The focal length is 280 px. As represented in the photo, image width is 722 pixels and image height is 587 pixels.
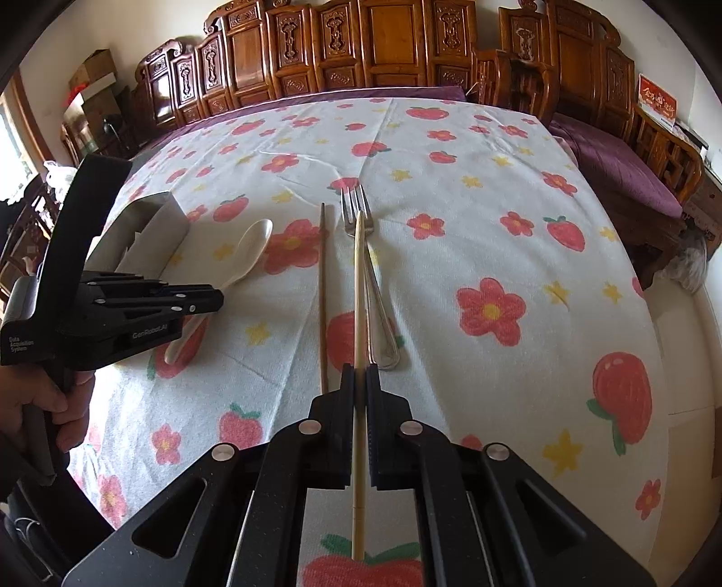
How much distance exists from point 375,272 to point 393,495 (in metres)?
0.162

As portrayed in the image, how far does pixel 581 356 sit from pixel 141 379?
1.216 ft

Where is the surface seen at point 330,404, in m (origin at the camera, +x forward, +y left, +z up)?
(0.093, 0.010, -0.035)

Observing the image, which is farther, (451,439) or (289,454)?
(451,439)

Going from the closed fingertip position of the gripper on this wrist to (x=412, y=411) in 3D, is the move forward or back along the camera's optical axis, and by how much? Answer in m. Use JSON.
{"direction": "forward", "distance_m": 0.031}

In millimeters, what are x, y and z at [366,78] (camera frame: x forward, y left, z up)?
(911, -30, 981)

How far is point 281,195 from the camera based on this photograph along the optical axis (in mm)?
300

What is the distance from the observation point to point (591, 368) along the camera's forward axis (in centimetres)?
15.1

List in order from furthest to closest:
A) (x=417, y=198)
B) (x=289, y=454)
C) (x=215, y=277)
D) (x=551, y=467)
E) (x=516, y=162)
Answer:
(x=516, y=162), (x=417, y=198), (x=215, y=277), (x=551, y=467), (x=289, y=454)

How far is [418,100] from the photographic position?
46.8 cm

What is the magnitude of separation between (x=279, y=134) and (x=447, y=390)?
49.4cm

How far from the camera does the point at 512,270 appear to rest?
8.14 inches

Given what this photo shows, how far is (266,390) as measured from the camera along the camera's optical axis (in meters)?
0.177

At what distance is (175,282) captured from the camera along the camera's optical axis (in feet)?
0.808

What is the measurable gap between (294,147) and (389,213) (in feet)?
0.769

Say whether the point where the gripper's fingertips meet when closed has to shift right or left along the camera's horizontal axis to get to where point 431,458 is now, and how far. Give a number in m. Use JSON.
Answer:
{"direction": "right", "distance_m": 0.019}

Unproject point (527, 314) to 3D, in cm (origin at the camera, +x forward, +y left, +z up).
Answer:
(18.4, -12.8, -0.8)

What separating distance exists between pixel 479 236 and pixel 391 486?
22.4 centimetres

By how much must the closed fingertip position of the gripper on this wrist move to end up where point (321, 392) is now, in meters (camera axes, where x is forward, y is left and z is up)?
(0.043, 0.025, -0.020)

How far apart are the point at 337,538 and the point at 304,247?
0.231 metres

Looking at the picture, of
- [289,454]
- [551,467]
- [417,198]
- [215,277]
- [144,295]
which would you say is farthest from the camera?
[417,198]

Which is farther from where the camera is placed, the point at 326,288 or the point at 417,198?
the point at 417,198

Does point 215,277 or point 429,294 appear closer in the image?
point 429,294

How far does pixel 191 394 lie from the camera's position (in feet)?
0.590

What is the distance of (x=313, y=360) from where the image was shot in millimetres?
186

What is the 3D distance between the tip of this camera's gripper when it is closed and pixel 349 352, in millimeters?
58

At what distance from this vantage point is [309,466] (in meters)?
0.067
